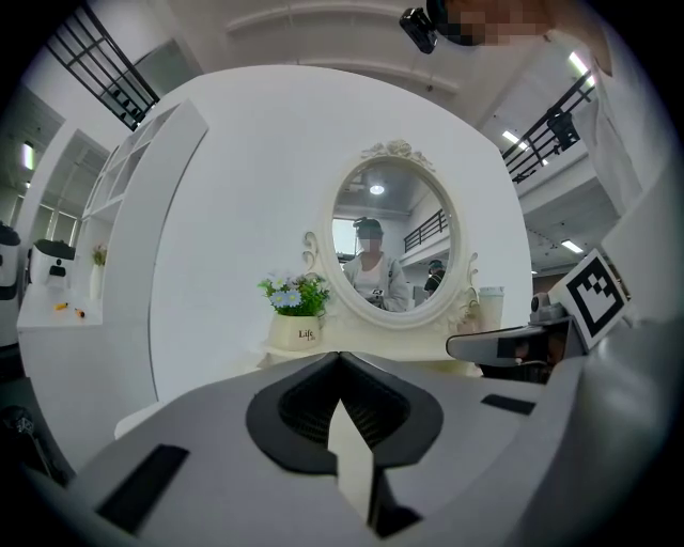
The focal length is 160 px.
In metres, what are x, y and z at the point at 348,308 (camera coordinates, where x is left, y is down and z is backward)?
(-0.026, 0.103, -0.460)

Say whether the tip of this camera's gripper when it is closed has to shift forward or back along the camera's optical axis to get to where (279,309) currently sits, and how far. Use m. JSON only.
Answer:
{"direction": "forward", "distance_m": 0.230}

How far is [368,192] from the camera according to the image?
535 mm

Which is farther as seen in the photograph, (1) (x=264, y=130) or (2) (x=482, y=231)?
(1) (x=264, y=130)

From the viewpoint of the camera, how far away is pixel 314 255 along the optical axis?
474mm

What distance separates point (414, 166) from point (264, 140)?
65.6cm

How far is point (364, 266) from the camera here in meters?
0.500

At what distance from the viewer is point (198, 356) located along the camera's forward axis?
1.458 feet

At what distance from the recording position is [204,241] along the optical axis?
1.649 feet

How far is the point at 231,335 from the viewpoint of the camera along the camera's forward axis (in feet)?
1.505

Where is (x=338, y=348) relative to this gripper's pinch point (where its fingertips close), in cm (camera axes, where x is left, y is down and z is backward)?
(1.2, 15.5, -30.6)

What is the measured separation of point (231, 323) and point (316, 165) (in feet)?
2.085

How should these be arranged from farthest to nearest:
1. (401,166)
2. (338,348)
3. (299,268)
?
1. (401,166)
2. (299,268)
3. (338,348)

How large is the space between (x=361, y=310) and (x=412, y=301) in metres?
0.169

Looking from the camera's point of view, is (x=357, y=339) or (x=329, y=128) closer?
(x=357, y=339)

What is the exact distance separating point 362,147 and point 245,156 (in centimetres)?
50.6

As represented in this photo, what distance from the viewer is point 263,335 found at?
0.464 metres

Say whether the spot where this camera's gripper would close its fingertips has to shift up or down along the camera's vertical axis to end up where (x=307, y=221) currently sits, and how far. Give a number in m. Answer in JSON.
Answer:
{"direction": "up", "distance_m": 0.218}

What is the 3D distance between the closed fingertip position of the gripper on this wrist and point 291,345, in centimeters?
26.0

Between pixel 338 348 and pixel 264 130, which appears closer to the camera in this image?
pixel 338 348

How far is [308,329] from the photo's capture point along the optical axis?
353 mm

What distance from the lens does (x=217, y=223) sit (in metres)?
0.511

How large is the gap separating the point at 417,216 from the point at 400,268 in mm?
211

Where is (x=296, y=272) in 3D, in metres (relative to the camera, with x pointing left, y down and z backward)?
(0.130, 0.000, -0.475)

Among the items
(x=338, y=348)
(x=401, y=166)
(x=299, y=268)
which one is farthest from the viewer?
(x=401, y=166)

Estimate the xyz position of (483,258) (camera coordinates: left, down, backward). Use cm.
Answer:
(-54.2, -5.7, -48.8)

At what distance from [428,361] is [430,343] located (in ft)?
0.293
